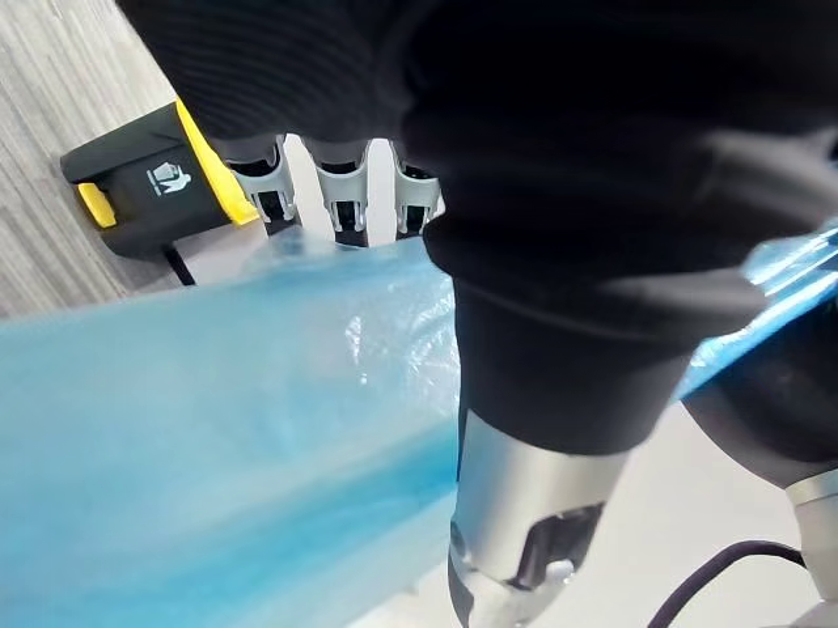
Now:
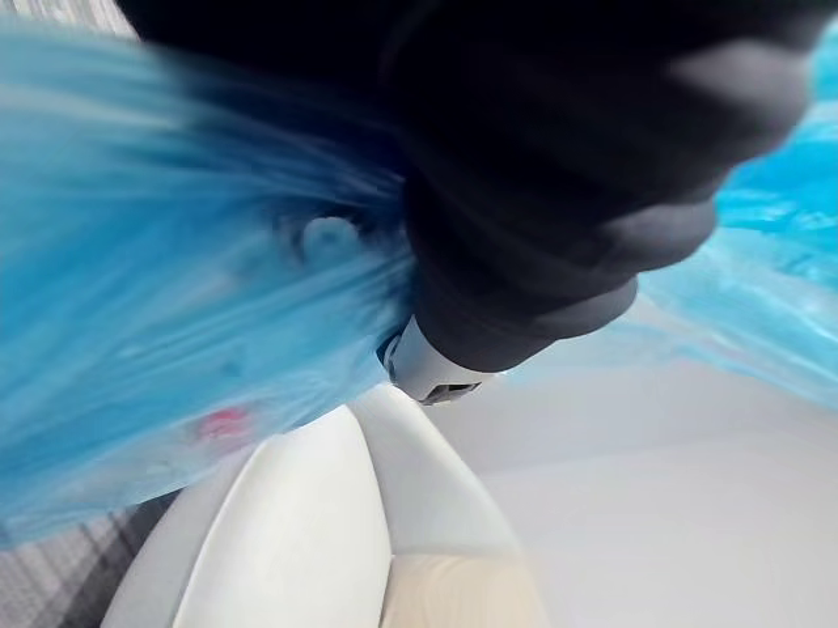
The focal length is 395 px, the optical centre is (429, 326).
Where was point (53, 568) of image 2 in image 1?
out of view
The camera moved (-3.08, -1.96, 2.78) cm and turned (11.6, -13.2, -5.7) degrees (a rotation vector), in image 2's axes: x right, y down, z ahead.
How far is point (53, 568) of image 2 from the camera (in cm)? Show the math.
Match in image 1: out of view, so can't triangulate
Estimated depth: about 60.6 cm
